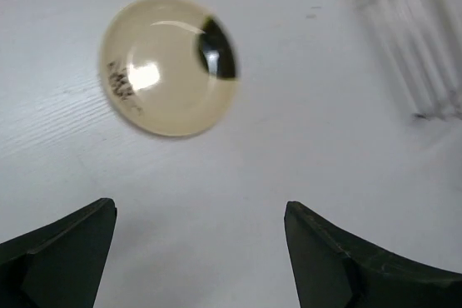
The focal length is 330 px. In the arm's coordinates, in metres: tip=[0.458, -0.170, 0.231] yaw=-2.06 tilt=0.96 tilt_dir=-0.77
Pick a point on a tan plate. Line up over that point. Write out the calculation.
Tan plate: at (169, 71)
Where the gripper would land: (133, 189)
Offset right in the picture ~ 0.039 m
Offset up in the picture ~ 0.132 m
Picture right, in the arm's axes = (cos(yaw), sin(yaw)) = (cos(-2.06), sin(-2.06)) = (-0.470, -0.883)
Picture up, in the arm's axes = (-sin(yaw), cos(yaw)) = (0.883, -0.470)
Move = offset right * picture right + offset up * picture up = 0.039 * (-0.470, -0.883) + 0.132 * (0.883, -0.470) = (0.098, -0.096) m
Target = tip + move = (0.458, -0.170) + (0.098, -0.096) = (0.556, -0.266) m
Distance to move = sqrt(0.098**2 + (-0.096)**2) = 0.137 m
Lined up to begin with (within 0.02 m)? 0.137 >= 0.02, so no
